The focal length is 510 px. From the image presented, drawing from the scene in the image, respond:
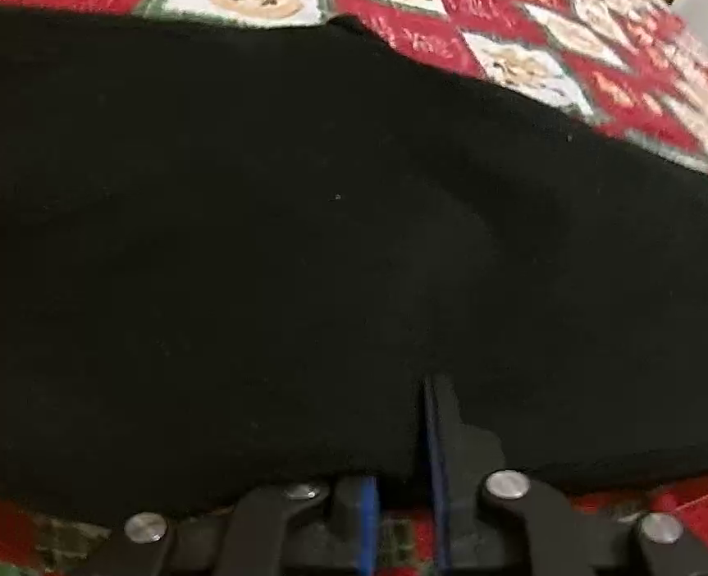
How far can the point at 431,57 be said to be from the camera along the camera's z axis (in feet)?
0.77

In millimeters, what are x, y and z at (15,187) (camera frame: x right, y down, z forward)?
(-88, -24, 106)

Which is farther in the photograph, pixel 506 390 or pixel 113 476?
pixel 506 390

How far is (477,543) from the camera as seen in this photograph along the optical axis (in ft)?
0.23

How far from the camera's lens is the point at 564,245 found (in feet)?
0.53

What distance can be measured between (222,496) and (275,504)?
22 mm

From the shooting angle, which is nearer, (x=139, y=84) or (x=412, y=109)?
(x=139, y=84)

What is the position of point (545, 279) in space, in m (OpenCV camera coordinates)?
(0.060, -0.002, 0.152)

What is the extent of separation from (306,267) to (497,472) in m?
0.07

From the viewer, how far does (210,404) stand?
102 mm

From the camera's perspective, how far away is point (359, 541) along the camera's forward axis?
7.4cm

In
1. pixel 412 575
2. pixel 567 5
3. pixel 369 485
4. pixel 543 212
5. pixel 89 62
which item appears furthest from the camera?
pixel 567 5

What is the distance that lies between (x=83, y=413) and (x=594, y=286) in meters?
0.15

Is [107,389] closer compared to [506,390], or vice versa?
[107,389]

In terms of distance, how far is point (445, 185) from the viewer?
156mm

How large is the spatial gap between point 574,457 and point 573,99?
0.728 feet

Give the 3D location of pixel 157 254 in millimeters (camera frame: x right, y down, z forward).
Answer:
(-47, -8, 115)

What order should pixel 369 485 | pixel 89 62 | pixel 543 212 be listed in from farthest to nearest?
pixel 543 212 > pixel 89 62 > pixel 369 485

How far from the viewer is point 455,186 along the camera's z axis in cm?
15.7

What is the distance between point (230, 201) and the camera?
0.13m

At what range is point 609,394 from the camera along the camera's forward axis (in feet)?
0.45

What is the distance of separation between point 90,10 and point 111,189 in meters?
0.11

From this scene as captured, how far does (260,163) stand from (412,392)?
0.07 meters
